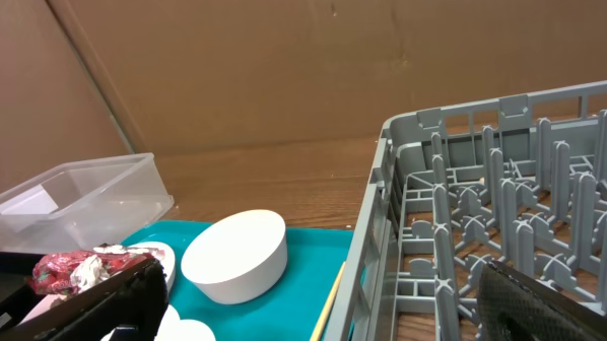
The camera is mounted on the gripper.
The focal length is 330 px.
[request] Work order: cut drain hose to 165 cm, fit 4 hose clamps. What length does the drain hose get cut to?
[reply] 165 cm
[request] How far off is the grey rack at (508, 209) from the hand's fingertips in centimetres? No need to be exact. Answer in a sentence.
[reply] That's about 23 cm.
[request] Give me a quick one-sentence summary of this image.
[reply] A gripper's-eye view of a work surface with a grey plastic dish rack on the right, a white round bowl on a teal mat, and a clear plastic container with a crumpled red and white item near it on the left.
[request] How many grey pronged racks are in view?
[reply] There is one grey pronged rack.
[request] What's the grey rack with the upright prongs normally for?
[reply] Holding dishes while they dry
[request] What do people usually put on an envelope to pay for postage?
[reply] A stamp
